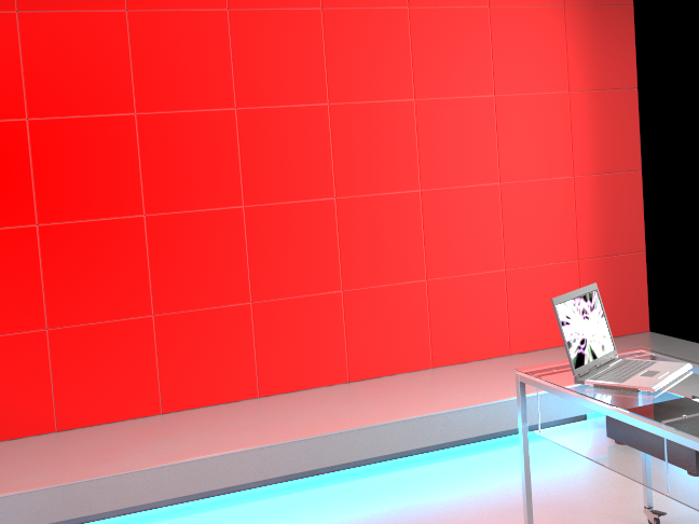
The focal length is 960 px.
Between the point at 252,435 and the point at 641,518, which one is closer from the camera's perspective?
the point at 641,518

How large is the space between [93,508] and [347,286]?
1.78 m

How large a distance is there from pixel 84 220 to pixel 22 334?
61cm

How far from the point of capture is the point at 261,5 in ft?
15.9

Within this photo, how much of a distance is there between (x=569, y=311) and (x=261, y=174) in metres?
2.19

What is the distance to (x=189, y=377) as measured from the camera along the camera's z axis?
4892 mm

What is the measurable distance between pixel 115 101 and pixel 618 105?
9.65 ft

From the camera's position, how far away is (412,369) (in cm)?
533

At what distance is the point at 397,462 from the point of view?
4.63 m

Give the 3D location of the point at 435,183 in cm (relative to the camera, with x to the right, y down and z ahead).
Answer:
(48, -43, 528)

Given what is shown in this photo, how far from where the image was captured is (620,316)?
5.80 meters

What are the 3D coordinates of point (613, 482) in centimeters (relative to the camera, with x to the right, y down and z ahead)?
(114, 95, 414)

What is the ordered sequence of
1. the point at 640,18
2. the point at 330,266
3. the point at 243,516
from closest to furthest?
the point at 243,516
the point at 330,266
the point at 640,18

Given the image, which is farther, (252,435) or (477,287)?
(477,287)

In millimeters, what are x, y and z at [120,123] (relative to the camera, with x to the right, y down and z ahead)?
(-1112, -674, 4658)

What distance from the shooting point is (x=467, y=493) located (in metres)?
4.15

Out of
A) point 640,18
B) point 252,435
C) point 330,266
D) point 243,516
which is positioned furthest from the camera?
point 640,18

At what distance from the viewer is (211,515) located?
163 inches

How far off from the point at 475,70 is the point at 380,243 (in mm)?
1118

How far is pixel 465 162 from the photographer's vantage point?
17.5ft

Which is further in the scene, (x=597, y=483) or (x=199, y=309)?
(x=199, y=309)

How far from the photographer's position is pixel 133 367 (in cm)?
479

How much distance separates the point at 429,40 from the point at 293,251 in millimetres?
1385
